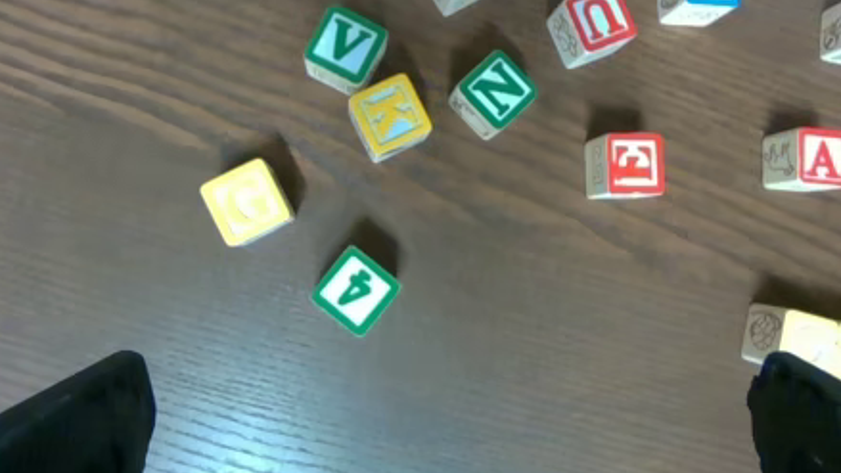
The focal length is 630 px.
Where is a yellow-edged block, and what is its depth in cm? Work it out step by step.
Pixel: (244, 198)
Edge pixels: (215, 219), (279, 187)
Size in the image = √((279 − 215)² + (219 − 187)²) = 72 px
Actual size ≈ 3.0 cm
Depth = focal length × actual size / size in the image = 630 × 3.0 / 72 = 26.2 cm
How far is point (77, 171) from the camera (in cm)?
29.4
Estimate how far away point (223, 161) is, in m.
0.305
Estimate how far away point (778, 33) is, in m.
0.357
